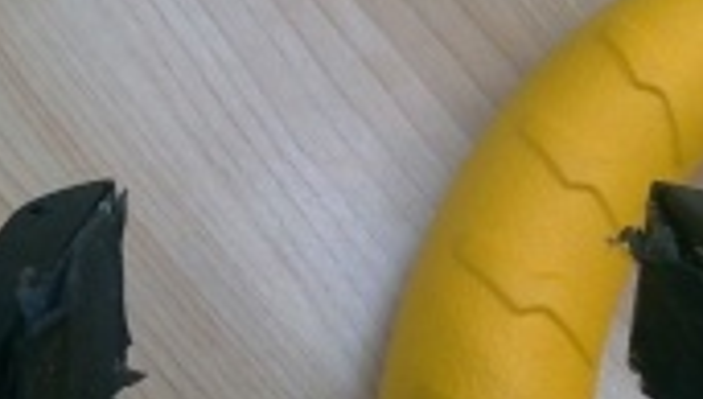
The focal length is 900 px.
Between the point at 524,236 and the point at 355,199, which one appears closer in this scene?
the point at 524,236

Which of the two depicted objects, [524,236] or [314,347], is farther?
[314,347]

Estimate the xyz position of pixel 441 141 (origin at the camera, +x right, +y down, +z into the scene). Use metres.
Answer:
(0.021, -0.014, 0.214)

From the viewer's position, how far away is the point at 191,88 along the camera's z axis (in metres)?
0.213

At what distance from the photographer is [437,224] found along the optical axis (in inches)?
7.13

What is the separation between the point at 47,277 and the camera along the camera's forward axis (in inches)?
3.03

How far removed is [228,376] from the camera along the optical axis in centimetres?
19.1

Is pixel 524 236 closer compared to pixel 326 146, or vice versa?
pixel 524 236

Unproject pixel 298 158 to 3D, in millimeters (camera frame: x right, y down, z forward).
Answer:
(-13, -10, 209)

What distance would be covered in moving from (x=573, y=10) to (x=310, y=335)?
4.21 inches

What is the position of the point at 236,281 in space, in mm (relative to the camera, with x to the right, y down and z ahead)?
(-26, 18, 198)

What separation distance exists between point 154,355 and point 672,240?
0.127m

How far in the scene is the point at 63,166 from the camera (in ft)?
0.669

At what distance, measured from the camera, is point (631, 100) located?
18.2 cm

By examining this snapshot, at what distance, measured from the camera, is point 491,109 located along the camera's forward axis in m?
0.218

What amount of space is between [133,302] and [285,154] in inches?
1.92

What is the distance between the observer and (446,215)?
0.592ft

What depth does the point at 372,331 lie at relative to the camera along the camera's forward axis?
0.648ft

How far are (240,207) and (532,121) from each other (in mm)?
68

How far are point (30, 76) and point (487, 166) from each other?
0.111 meters

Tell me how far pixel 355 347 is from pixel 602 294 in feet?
0.177
